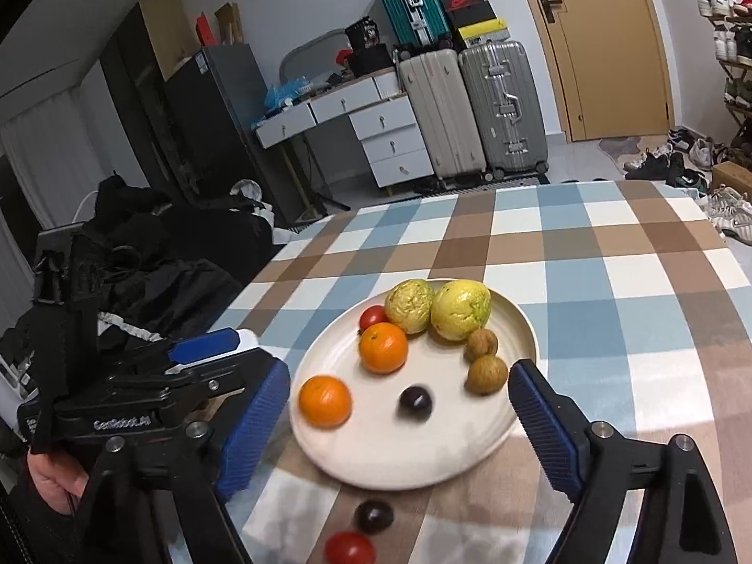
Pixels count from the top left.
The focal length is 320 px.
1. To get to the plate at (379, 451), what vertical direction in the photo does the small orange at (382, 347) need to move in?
down
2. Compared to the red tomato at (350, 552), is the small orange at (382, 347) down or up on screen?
up
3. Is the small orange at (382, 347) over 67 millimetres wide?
no
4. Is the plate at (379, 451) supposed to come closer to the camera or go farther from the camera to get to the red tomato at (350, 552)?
closer
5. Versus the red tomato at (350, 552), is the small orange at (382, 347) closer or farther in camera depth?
farther
